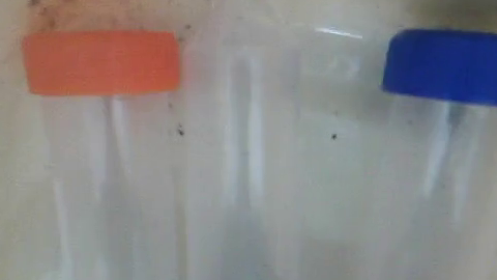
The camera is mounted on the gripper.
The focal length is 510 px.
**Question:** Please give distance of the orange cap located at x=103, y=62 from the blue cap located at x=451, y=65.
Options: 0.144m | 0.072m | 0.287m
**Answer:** 0.072m

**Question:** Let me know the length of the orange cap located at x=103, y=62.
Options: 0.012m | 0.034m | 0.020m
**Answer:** 0.034m

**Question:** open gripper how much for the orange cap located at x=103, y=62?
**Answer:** 0.013m

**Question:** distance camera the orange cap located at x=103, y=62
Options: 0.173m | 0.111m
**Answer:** 0.111m

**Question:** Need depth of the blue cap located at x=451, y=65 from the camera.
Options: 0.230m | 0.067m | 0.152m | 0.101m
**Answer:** 0.101m

